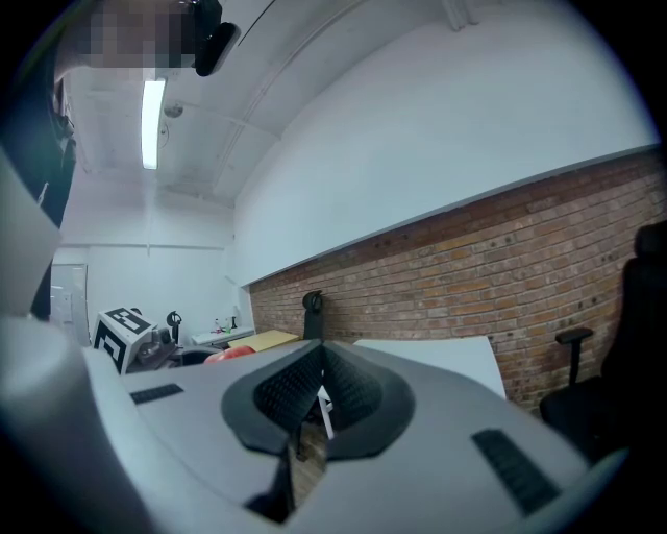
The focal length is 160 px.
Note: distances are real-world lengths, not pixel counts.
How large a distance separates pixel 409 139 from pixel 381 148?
0.167 metres

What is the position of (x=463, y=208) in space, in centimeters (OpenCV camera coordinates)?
(67.4, -29.5, 64.5)

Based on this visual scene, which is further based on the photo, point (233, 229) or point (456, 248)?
point (233, 229)

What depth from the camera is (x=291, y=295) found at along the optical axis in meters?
1.595

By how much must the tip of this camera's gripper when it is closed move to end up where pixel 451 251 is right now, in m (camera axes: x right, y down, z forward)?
(0.624, -0.123, 0.590)

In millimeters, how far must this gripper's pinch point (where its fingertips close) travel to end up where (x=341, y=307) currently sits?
1095

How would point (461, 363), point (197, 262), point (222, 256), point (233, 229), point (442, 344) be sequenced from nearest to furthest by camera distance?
1. point (461, 363)
2. point (442, 344)
3. point (197, 262)
4. point (222, 256)
5. point (233, 229)

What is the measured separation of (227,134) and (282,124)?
0.706 m

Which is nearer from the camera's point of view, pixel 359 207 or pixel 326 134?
pixel 359 207

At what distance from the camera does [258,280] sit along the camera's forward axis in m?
1.855

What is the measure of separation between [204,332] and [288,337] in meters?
1.418

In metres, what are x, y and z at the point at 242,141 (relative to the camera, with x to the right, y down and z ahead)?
(-1.092, -1.517, 1.477)

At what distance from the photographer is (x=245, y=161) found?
5.863 ft

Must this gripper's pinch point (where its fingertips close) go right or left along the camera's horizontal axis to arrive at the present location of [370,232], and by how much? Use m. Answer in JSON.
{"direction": "right", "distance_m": 0.224}

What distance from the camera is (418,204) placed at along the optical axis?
0.686 metres

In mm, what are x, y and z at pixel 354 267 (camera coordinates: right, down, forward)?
(161, 14, 1093)

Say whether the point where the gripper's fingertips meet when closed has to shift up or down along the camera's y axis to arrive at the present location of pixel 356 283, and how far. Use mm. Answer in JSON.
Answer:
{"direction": "down", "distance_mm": 70}

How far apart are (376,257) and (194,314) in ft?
8.027

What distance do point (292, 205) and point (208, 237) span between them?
5.960 feet

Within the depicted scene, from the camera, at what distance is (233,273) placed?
2337 millimetres

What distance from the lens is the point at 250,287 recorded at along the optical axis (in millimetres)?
2335

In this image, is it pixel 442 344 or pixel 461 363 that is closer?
pixel 461 363

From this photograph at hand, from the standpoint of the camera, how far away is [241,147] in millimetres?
1561

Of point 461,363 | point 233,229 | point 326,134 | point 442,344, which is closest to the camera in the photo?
point 461,363

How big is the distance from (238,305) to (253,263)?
0.871 m

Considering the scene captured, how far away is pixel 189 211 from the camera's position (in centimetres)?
195.1

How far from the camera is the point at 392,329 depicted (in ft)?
2.966
